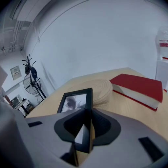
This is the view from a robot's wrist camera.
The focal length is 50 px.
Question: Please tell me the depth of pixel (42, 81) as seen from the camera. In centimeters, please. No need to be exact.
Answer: It's about 159 centimeters away.

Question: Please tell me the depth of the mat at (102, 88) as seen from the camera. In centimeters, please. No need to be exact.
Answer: It's about 17 centimeters away.

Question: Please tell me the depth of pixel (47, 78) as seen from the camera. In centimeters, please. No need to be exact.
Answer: It's about 135 centimeters away.

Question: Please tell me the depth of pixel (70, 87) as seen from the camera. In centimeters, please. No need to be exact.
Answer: It's about 57 centimeters away.

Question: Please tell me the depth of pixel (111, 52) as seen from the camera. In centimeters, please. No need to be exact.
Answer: It's about 54 centimeters away.

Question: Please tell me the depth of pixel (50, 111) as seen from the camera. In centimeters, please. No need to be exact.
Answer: It's about 28 centimeters away.

